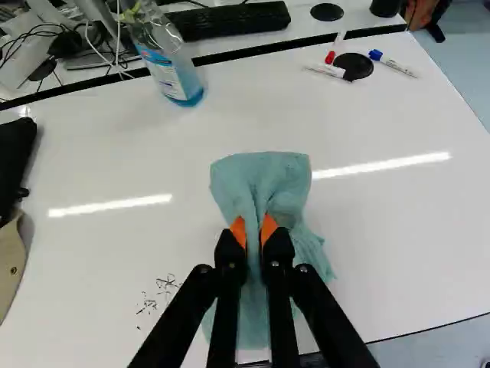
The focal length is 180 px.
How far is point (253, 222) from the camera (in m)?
0.140
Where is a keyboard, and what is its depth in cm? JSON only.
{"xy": [196, 24], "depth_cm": 46.6}
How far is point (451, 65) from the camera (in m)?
1.403
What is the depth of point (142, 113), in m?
0.409
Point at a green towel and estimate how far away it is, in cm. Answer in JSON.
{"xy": [253, 184], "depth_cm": 15.5}
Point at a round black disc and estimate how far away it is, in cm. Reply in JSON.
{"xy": [325, 11], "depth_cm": 48.8}
